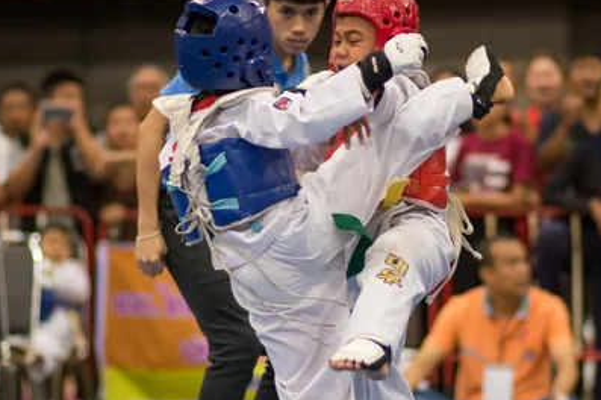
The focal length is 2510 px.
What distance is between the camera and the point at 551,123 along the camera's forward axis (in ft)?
44.6

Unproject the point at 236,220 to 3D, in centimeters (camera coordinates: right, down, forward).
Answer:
(-17, 5, 657)

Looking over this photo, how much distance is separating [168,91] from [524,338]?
14.4ft

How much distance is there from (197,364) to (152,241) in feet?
17.4

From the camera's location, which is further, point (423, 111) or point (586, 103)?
point (586, 103)

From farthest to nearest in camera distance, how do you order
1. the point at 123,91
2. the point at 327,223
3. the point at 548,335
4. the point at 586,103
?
1. the point at 123,91
2. the point at 586,103
3. the point at 548,335
4. the point at 327,223

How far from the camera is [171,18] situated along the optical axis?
21244mm

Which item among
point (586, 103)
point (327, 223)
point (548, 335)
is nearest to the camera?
point (327, 223)

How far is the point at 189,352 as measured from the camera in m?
12.8

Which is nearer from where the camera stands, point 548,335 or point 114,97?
point 548,335

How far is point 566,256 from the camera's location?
12.8 metres

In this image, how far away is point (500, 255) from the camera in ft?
37.2

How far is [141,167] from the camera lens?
7.51 metres

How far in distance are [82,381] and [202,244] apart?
5454 mm

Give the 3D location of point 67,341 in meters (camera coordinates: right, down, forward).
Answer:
(-1.18, 0.72, 12.70)

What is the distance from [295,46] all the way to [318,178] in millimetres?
987

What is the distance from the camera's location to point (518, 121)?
13995 mm

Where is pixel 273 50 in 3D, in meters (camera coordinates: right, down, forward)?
(-0.08, -0.41, 6.93)

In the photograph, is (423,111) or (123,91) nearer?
(423,111)

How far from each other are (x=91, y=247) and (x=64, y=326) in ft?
1.89

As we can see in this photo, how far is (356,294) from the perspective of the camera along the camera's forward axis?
6996mm

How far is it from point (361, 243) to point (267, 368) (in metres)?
0.94

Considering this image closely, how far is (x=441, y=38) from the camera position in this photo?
67.9 feet
